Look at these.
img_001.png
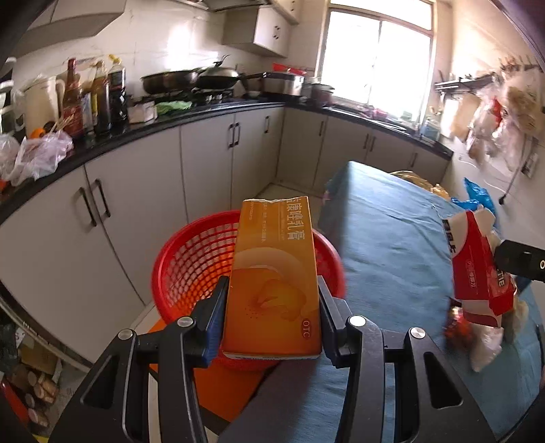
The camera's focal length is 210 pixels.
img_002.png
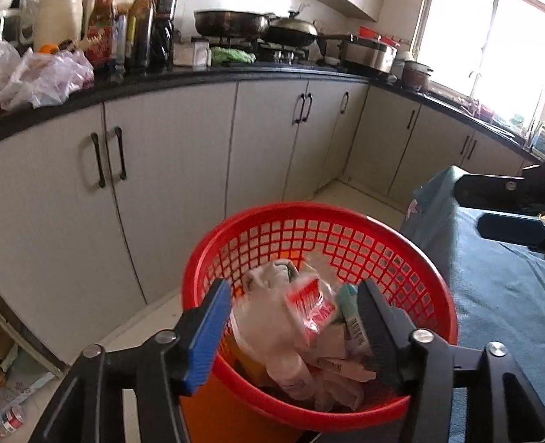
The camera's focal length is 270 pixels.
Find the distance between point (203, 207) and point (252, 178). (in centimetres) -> About 24.1 cm
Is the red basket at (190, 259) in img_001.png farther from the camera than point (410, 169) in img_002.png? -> No
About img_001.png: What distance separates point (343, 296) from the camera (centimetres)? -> About 19.3 cm
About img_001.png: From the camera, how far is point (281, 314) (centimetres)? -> About 9.0 cm
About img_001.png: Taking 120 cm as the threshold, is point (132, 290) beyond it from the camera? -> No
